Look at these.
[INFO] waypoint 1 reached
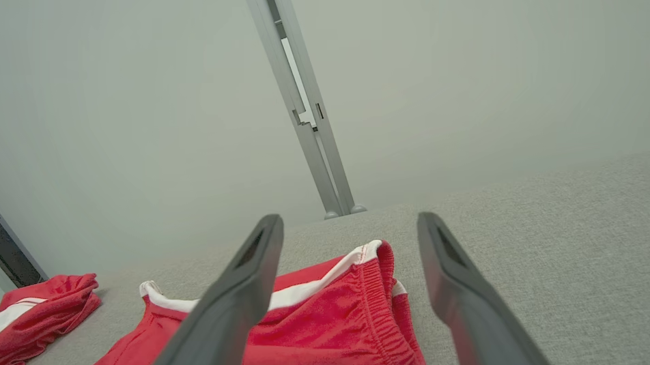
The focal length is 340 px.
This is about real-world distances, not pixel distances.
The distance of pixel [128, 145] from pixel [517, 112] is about 90.5 centimeters.
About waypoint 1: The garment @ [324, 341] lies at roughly 23.1 centimeters from the camera.
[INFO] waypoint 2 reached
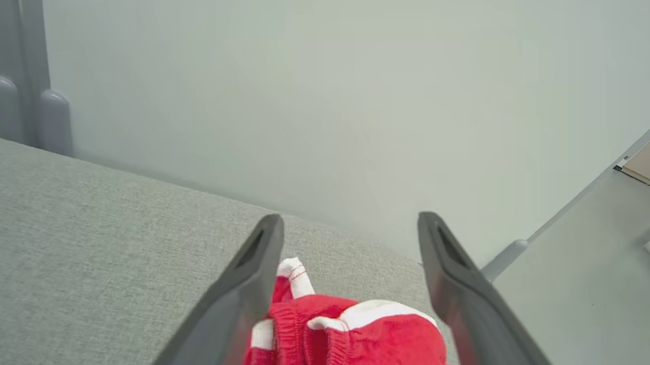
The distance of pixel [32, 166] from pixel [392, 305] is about 31.0 centimeters.
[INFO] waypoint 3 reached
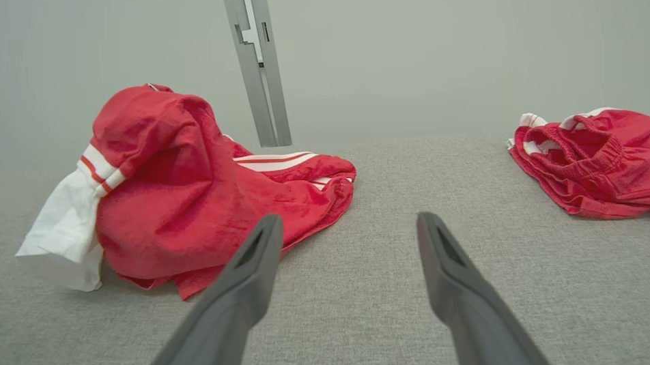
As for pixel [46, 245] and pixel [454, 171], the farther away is pixel [454, 171].
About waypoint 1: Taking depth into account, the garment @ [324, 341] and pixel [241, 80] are 64.5 centimeters apart.
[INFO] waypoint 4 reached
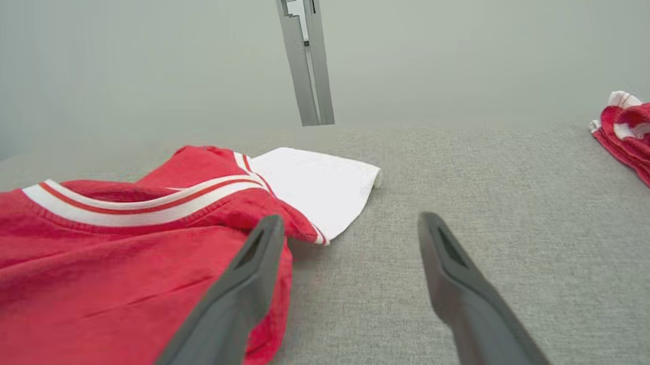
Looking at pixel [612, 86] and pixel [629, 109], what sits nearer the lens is pixel [629, 109].
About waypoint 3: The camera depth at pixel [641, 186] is 26.4 centimeters.
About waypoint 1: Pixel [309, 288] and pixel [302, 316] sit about 2.3 centimeters from each other.
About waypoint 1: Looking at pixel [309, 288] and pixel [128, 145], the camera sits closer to pixel [309, 288].
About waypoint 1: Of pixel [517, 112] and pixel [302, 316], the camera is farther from pixel [517, 112].
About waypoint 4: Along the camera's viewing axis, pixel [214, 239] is 20.6 centimeters out.
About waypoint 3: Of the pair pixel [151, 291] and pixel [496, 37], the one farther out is pixel [496, 37].
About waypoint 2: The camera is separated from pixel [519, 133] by 59.4 centimeters.
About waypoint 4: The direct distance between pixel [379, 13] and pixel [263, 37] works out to 23.5 centimeters.
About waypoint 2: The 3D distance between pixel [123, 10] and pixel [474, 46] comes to 49.7 centimeters.
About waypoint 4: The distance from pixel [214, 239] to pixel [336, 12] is 57.5 centimeters.
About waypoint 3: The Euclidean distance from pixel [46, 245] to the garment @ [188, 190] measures 9.3 centimeters.
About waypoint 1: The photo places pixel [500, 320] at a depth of 6.9 centimeters.
